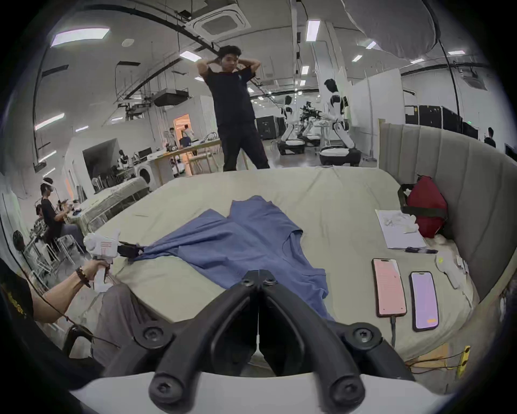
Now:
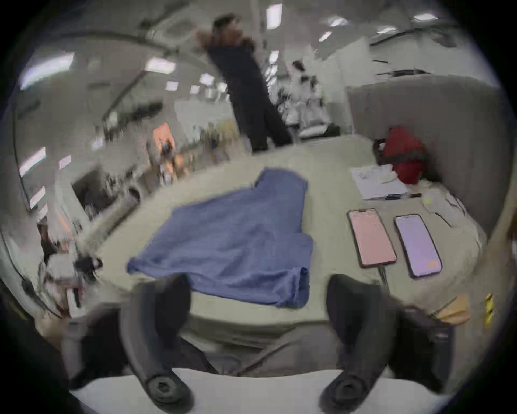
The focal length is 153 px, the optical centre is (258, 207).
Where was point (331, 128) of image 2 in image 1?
[352, 152]
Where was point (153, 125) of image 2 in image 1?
[175, 113]
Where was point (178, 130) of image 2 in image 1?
[200, 124]
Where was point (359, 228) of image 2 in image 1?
[380, 278]
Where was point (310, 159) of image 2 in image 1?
[336, 188]
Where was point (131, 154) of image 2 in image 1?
[148, 136]
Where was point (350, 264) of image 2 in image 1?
[368, 312]
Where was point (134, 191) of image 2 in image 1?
[145, 173]
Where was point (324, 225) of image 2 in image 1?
[349, 268]
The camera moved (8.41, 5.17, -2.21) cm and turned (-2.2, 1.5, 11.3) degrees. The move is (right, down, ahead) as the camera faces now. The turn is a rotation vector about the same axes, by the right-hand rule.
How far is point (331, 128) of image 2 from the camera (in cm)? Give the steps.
Same point in image 1: (352, 152)
Lens distortion: too large to triangulate
Depth by eye: about 209.8 cm
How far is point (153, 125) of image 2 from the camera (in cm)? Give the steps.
Same point in image 1: (175, 113)
Lens distortion: too large to triangulate
Depth by eye: about 572.0 cm
